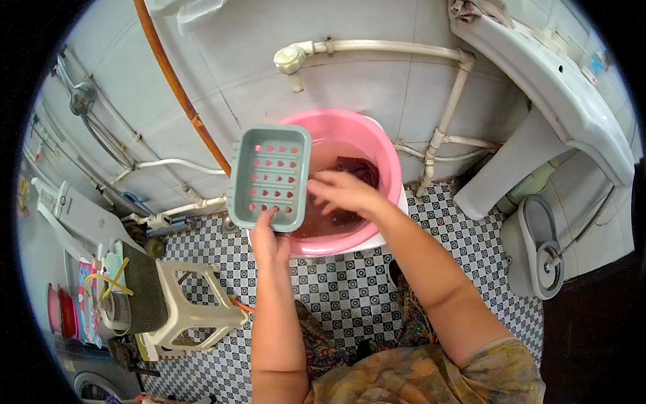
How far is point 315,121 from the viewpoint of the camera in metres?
0.505

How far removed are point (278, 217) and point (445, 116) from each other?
1.672 feet

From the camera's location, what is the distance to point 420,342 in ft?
1.041

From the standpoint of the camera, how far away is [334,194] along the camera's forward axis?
0.312 metres

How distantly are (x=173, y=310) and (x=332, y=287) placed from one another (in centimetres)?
57.1

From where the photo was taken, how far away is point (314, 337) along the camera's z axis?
0.354 meters

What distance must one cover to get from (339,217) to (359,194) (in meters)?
0.145

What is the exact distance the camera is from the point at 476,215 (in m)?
0.761

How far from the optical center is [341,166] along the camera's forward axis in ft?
1.602

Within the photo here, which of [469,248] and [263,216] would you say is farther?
[469,248]

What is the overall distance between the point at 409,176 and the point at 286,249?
702 mm

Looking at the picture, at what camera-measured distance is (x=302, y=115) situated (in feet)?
1.595

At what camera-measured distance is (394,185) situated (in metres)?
0.404

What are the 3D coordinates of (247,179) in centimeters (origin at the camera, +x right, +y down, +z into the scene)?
(-16.1, -5.6, 36.0)

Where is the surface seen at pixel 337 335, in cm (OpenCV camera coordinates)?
(1.4, 47.3, 67.8)

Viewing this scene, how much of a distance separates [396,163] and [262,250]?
30.9 cm

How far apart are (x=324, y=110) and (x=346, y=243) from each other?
325 millimetres

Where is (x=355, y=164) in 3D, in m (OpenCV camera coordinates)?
(0.051, -0.107, 0.476)

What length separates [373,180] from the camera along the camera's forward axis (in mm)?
457
